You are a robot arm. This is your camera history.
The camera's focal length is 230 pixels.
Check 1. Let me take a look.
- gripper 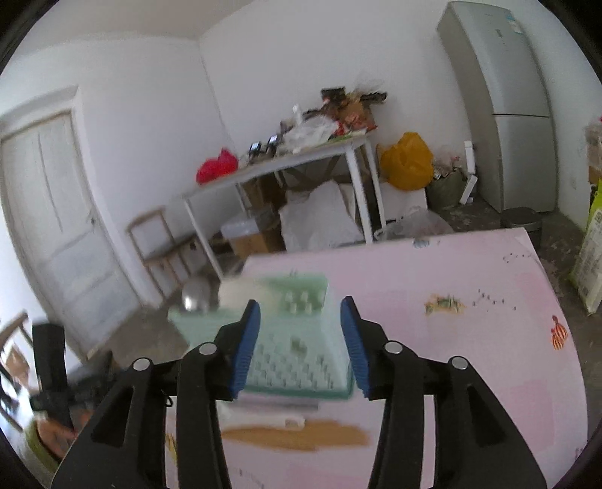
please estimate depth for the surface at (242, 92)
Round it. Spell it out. seven feet
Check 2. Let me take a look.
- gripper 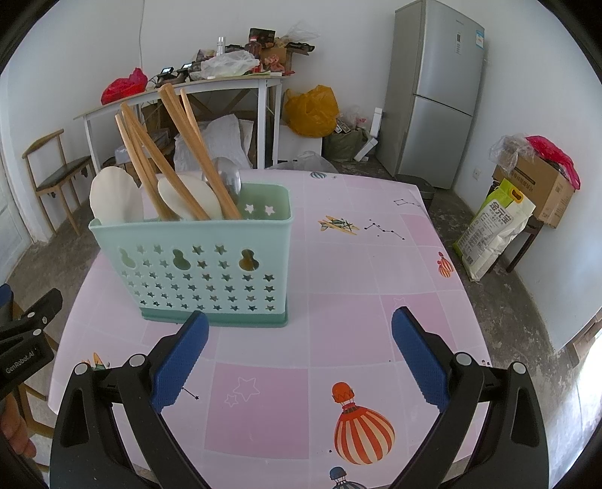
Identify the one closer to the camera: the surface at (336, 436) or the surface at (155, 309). the surface at (336, 436)
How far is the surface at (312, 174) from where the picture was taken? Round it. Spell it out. two feet
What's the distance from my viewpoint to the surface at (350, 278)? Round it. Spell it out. one foot
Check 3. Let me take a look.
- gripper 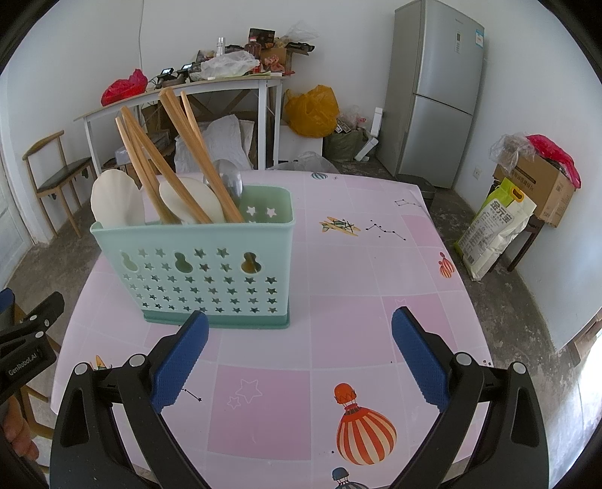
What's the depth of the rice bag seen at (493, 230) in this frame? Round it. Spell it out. three feet
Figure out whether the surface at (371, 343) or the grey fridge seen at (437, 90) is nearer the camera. the surface at (371, 343)
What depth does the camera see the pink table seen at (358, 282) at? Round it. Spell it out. one foot
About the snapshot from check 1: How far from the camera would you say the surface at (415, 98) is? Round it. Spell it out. five feet
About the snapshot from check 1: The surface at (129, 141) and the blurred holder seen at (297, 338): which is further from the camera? the surface at (129, 141)
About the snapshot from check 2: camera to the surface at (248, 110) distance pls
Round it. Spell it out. five feet
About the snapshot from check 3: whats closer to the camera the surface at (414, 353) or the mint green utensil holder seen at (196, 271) the surface at (414, 353)
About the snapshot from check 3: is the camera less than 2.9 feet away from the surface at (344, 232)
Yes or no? yes
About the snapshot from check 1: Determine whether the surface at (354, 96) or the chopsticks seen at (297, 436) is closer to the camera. the chopsticks seen at (297, 436)
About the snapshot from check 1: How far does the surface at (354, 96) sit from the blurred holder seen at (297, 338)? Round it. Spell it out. six feet
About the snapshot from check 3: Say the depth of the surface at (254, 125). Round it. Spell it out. five feet
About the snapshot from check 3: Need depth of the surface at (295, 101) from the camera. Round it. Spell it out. five feet
